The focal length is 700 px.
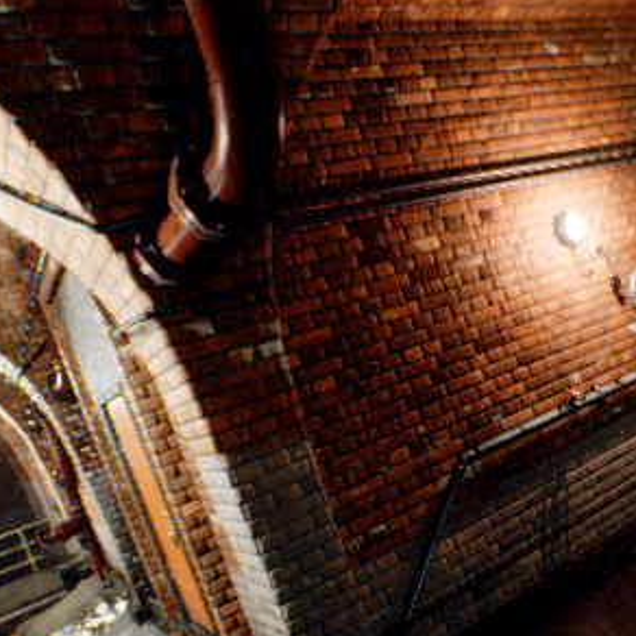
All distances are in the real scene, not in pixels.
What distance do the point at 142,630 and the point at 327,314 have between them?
5.57m

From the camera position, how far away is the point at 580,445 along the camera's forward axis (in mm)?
4691

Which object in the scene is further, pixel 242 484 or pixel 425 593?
pixel 425 593

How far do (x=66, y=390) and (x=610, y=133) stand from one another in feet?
19.5

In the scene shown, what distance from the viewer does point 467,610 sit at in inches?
160

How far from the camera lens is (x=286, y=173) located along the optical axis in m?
4.23

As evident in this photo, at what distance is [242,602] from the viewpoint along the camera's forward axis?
16.1 ft

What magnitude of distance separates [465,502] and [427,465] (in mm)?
362

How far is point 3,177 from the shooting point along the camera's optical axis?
3704 millimetres

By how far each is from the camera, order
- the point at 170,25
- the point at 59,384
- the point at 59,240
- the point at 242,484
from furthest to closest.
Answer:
the point at 59,384
the point at 59,240
the point at 242,484
the point at 170,25

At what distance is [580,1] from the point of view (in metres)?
5.28

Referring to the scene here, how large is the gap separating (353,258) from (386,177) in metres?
0.59

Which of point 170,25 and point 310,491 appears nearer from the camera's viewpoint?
point 170,25

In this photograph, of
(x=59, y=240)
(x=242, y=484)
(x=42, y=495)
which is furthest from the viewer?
(x=42, y=495)

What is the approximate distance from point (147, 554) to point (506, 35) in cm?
553

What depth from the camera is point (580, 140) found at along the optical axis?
208 inches

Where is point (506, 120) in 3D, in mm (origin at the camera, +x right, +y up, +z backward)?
(1367, 1371, -4998)

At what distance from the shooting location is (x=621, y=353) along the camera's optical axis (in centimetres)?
503

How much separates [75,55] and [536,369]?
125 inches

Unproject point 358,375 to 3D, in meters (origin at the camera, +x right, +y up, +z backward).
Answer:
(0.26, -0.36, -4.13)

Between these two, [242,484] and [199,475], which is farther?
[199,475]

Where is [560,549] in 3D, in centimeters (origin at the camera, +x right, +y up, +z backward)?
(168, -161, -444)

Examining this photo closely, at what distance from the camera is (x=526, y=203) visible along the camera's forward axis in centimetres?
493
